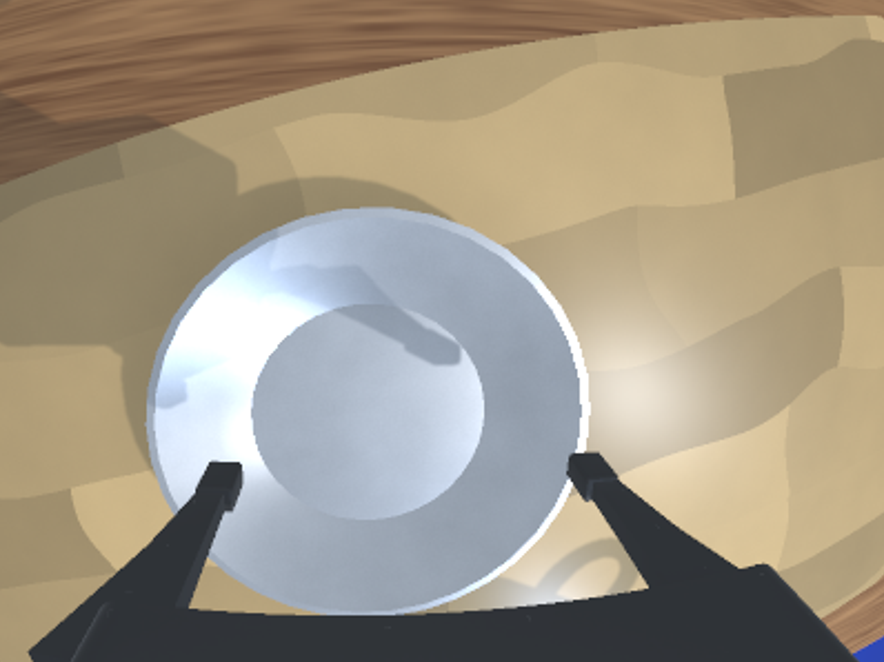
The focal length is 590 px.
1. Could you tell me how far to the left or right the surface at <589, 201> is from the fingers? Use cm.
Right: 7.1 cm.
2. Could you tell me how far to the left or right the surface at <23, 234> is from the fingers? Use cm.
Left: 14.0 cm.
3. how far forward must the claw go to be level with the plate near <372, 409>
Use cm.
~5.0 cm.
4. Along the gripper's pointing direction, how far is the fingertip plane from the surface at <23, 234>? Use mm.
~50 mm.
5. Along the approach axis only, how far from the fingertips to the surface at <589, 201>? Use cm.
~5.9 cm.
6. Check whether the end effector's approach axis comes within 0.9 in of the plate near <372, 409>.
Yes.
